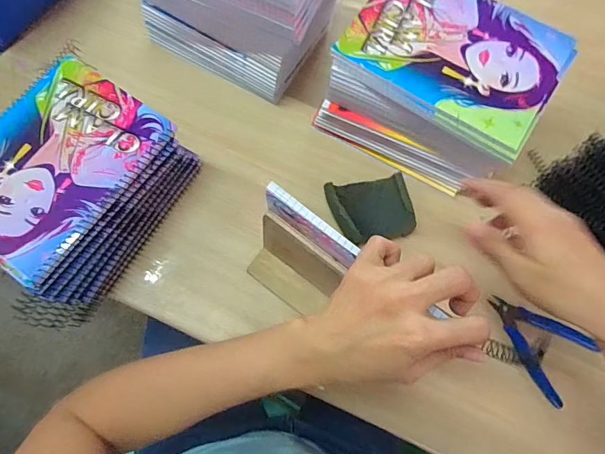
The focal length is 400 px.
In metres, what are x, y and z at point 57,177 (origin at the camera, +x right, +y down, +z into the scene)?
(-0.237, -0.047, 0.373)

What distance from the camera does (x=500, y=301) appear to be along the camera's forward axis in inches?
18.05

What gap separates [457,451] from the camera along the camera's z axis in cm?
44.5

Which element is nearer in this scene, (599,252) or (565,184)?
(599,252)

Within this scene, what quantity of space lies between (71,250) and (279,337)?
0.707 ft

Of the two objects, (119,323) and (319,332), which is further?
(119,323)

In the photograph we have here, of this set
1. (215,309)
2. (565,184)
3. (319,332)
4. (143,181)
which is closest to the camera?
(319,332)

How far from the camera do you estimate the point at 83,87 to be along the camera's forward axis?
1.327 feet

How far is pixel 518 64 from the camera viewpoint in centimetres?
40.4

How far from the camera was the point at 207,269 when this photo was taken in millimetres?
452

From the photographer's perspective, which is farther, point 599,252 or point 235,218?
point 235,218

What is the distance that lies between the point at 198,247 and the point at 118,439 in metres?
0.22

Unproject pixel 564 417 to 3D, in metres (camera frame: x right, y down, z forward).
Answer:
(0.280, 0.205, 0.443)

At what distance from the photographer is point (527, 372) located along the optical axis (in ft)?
1.46

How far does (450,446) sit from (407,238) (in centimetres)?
23.4

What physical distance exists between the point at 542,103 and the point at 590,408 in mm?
324

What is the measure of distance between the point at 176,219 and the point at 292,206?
0.20 meters

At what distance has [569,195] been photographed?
19.74 inches

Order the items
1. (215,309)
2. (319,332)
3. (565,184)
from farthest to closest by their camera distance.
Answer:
(565,184)
(215,309)
(319,332)

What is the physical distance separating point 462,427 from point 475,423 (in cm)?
1.4

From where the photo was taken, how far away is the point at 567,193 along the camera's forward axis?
1.647 ft

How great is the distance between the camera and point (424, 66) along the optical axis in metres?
0.39

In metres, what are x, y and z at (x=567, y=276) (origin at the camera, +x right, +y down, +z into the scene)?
(0.180, 0.034, 0.282)
